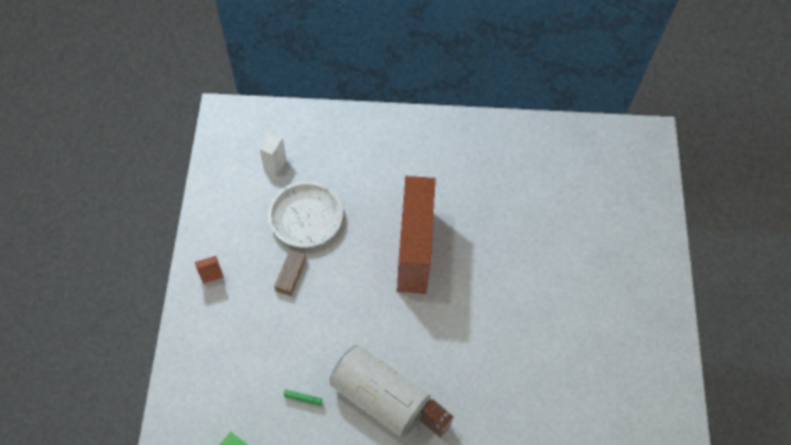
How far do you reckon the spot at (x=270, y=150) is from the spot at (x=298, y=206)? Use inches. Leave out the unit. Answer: 3.6
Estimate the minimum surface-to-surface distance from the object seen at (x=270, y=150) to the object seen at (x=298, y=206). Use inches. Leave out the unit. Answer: 1.3
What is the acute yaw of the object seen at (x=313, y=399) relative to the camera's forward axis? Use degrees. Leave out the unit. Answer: 79
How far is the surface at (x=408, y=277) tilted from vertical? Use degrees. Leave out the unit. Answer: 0
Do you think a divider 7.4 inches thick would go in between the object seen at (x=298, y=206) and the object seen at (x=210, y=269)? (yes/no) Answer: no
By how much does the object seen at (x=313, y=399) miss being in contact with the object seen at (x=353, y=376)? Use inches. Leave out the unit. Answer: 0.8
